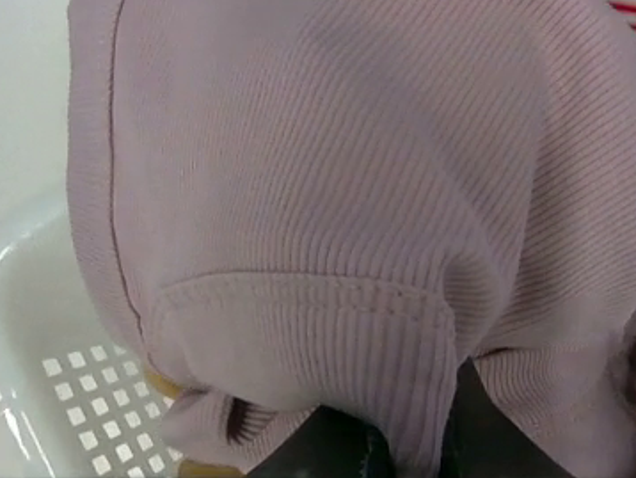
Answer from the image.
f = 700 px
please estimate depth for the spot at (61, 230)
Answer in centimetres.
27.2 centimetres

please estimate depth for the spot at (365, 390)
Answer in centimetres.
10.4 centimetres

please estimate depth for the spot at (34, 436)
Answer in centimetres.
25.7 centimetres

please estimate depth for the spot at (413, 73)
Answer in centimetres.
12.8 centimetres

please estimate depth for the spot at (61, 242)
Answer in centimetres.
27.6 centimetres

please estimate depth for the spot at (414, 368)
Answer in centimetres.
10.6 centimetres

